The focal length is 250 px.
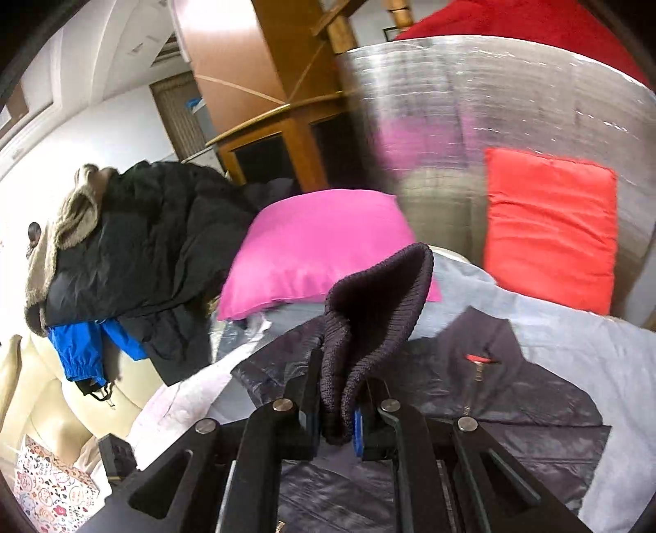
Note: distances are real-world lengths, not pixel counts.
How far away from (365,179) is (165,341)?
0.787 metres

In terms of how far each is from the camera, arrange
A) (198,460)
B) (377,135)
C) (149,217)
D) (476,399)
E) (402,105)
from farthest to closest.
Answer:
(377,135) → (402,105) → (149,217) → (476,399) → (198,460)

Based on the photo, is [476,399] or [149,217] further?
[149,217]

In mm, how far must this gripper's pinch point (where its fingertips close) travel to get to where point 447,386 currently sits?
306

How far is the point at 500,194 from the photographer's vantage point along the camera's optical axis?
19.06 inches

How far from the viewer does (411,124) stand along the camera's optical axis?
1.901ft

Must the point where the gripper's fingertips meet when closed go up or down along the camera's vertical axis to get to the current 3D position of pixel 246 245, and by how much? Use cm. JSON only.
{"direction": "up", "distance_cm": 11.7}

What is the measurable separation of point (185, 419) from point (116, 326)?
268mm

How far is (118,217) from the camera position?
39.0 centimetres

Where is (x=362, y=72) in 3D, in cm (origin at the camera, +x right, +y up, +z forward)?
(9.6, 60.8, 51.2)

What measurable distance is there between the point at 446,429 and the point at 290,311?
48.2 cm

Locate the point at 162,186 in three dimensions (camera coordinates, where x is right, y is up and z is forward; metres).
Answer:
(-0.424, 0.256, 0.500)

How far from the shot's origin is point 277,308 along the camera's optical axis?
0.547 metres

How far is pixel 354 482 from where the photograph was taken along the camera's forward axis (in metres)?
0.280

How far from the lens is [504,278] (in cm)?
46.1

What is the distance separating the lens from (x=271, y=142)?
638 mm

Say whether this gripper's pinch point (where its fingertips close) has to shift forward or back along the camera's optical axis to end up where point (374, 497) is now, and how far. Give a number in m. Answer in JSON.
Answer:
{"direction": "forward", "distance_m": 0.125}

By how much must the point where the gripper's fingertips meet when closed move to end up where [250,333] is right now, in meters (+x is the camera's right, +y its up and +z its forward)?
(-0.193, -0.076, 0.459)

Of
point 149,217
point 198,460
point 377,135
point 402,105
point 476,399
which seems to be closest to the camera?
point 198,460

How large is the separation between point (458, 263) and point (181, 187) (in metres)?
0.691

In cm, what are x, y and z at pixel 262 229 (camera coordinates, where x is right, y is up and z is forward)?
(-13.1, 11.3, 47.6)

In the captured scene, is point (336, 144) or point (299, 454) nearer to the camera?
point (299, 454)

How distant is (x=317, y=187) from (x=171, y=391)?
27.17 inches

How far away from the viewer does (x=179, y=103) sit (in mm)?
2317

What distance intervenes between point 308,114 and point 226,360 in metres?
0.679

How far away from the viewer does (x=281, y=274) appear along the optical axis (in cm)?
41.0

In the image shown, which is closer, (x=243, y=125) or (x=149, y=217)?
(x=149, y=217)
